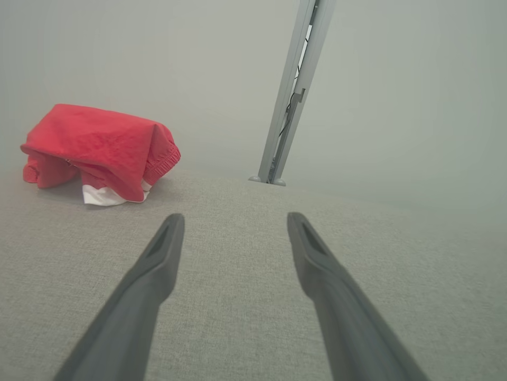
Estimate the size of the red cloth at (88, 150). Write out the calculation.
Real span ≈ 17.1 cm
Opposite edges: (26, 141), (175, 163)
Span in the image = sqrt((175 - 26)^2 + (163 - 141)^2) = 151 px
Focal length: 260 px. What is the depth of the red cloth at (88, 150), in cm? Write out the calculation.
Distance = focal length * real span / span in the image = 260 * 17.1 / 151 = 29.4 cm
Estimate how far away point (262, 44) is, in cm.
60.7
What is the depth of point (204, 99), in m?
0.677
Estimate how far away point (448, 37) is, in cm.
58.0
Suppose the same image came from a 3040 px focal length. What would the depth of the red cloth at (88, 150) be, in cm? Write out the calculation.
Distance = focal length * real span / span in the image = 3040 * 17.1 / 151 = 344.3 cm
